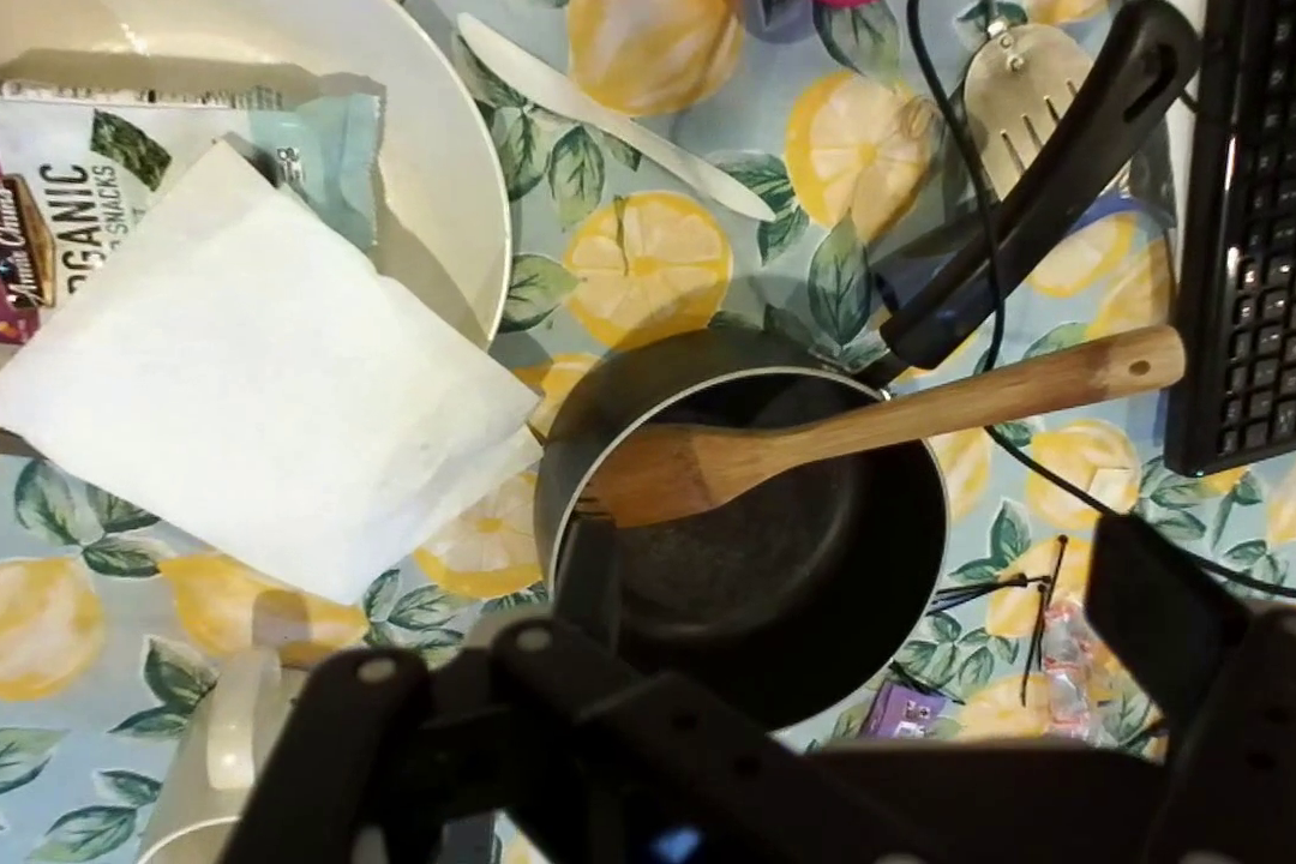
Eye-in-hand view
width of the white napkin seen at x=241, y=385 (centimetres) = 17.3
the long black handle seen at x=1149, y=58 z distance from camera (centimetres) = 31.1
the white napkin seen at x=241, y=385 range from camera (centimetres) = 33.4
